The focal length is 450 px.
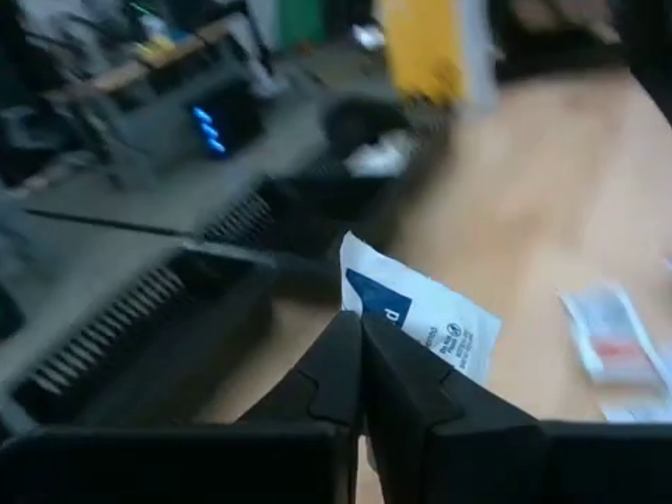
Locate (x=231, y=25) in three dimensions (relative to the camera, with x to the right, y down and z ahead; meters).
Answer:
(-0.900, -1.941, 3.860)

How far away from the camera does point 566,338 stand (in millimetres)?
242

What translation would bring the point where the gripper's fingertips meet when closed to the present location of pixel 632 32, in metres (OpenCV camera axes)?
(0.097, -0.096, 0.051)

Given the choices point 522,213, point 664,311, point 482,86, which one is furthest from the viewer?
point 482,86

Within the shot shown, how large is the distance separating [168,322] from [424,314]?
0.921 ft

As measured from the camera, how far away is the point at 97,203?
137.70 inches

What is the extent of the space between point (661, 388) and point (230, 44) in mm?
4107

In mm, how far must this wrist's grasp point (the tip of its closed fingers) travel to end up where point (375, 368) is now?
25

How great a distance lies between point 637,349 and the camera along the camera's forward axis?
22.3 centimetres

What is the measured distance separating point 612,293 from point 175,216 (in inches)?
110.33

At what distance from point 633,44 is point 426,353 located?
0.15 m

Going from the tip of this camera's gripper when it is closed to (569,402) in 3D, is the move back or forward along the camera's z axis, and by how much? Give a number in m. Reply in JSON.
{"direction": "forward", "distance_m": 0.102}

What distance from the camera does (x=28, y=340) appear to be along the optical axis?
2005 millimetres

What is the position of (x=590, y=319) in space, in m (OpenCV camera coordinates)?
(0.135, 0.036, 0.245)

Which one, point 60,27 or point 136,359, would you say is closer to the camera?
point 136,359

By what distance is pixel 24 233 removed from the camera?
267.2 cm

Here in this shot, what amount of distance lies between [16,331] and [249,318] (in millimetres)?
2415

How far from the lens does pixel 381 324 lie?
0.322ft

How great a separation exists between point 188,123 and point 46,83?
98.9 centimetres

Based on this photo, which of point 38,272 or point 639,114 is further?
point 38,272

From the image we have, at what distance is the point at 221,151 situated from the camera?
3.51 metres

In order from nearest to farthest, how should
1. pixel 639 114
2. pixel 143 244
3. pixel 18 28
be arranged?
pixel 639 114 < pixel 143 244 < pixel 18 28

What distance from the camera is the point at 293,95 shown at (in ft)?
14.45

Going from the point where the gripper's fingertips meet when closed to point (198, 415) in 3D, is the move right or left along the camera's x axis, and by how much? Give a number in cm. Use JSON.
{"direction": "left", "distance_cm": 9.1}

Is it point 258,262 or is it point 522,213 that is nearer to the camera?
point 258,262

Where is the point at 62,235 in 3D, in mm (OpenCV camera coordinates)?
(-1894, -110, 3045)

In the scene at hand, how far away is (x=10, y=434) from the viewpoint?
254 millimetres
